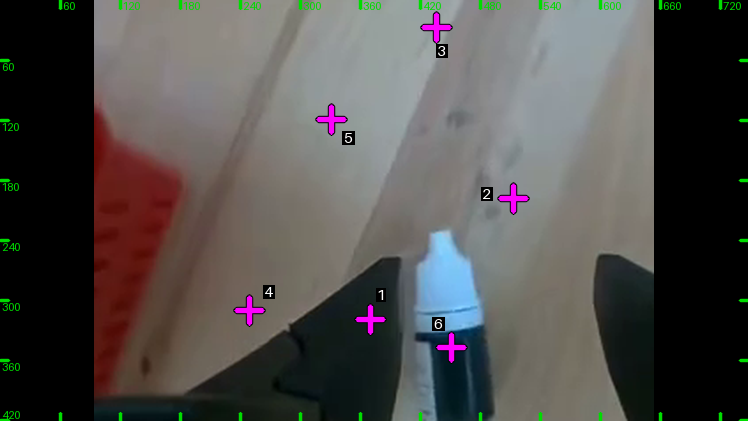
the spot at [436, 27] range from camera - 16.2 cm.
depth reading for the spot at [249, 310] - 17.4 cm.
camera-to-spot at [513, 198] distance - 15.6 cm.
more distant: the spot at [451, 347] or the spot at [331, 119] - The spot at [331, 119].
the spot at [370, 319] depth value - 8.0 cm.
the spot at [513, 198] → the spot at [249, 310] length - 8.3 cm.
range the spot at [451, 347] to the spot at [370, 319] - 6.7 cm.
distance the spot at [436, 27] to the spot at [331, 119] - 4.0 cm.
